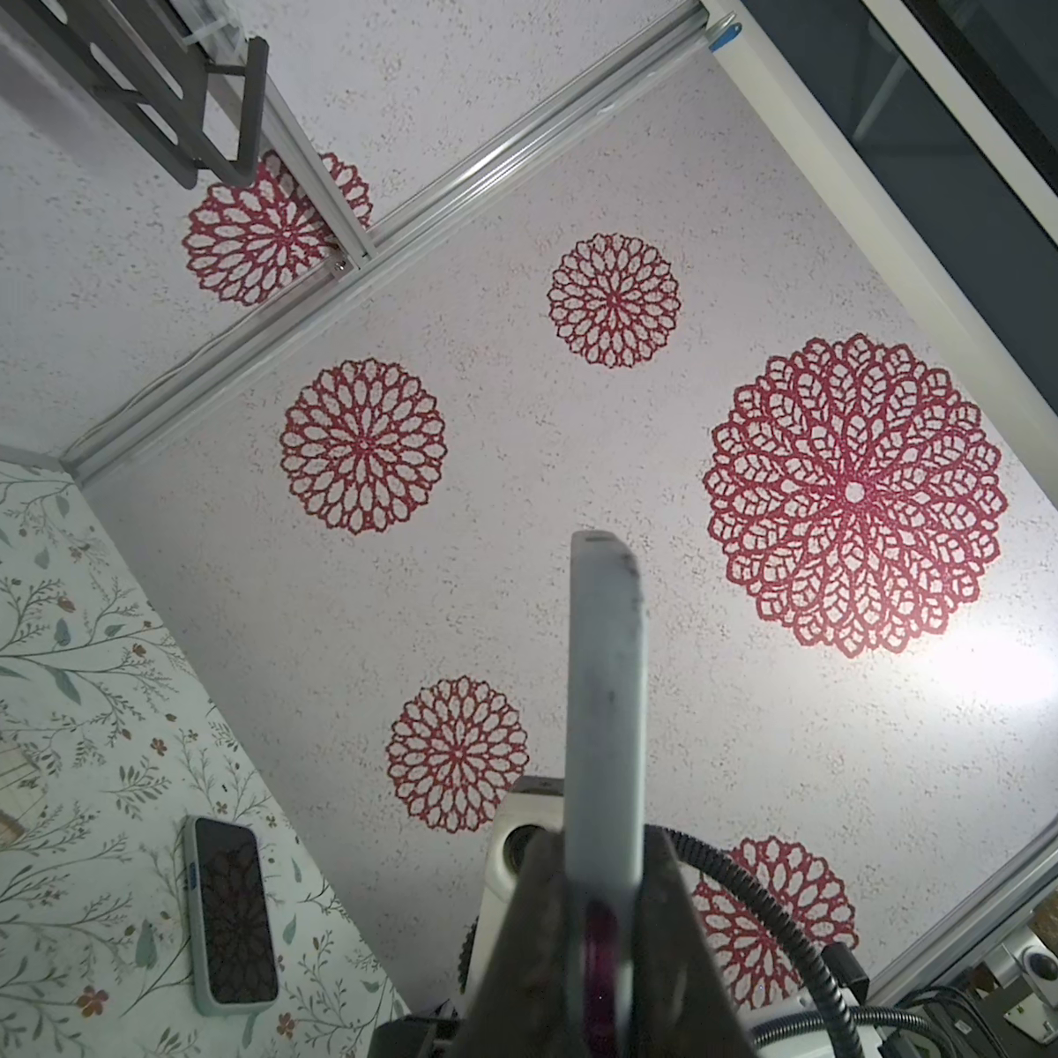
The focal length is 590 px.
I'd like the distance from the camera to the phone near 234,960.
Answer: Close to 18.0 in.
Width across the phone near 234,960, please.
Answer: About 2.5 in.
